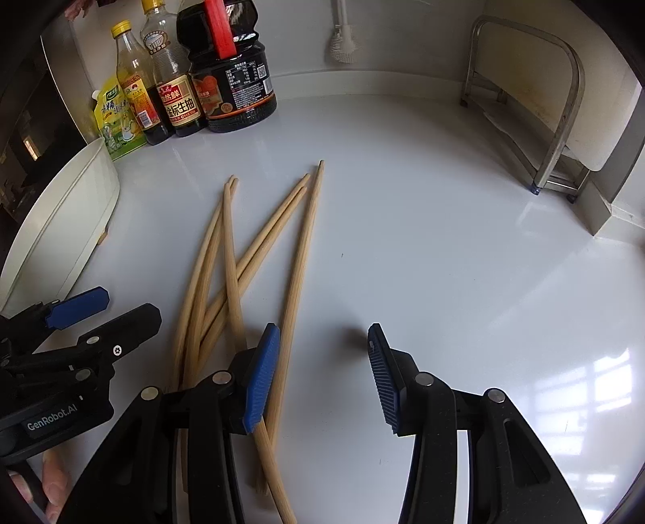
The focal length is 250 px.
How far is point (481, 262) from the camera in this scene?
0.470 feet

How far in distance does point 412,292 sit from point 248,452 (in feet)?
0.421

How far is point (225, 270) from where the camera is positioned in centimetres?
15.7

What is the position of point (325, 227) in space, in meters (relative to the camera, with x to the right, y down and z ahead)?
(0.001, -0.033, 0.168)

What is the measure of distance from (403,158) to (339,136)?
73mm

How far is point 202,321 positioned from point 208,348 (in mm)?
18

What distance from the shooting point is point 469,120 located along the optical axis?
248 millimetres

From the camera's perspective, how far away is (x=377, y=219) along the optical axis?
0.168 meters

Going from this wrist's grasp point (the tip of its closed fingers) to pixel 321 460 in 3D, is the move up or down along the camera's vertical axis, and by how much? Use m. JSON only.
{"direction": "down", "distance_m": 0.056}

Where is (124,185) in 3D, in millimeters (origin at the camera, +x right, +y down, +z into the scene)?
(-284, -127, 251)

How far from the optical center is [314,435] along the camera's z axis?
10.5cm

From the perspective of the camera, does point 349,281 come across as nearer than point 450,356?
No

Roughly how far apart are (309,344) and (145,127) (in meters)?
0.411

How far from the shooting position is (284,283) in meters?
0.149

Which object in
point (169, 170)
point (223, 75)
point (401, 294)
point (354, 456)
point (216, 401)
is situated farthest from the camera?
point (169, 170)

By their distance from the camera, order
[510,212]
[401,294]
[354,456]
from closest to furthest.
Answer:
[354,456], [401,294], [510,212]

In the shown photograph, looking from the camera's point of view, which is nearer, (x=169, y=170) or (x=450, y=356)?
(x=450, y=356)

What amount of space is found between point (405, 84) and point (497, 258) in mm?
300

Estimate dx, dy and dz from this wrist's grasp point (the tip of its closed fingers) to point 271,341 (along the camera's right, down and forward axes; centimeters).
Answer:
(-2.4, -0.7, -2.4)

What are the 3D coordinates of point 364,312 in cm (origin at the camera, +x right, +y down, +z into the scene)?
(2.3, 2.1, 13.6)

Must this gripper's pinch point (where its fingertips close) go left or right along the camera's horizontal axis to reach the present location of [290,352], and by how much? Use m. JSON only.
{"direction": "left", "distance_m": 0.019}

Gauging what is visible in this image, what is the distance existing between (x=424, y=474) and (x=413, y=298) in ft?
0.346

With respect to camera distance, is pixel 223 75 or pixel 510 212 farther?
pixel 223 75

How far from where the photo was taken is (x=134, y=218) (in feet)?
0.671

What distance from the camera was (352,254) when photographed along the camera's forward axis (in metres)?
0.155

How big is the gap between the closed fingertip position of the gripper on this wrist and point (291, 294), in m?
0.035

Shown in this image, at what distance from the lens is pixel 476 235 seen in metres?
0.154
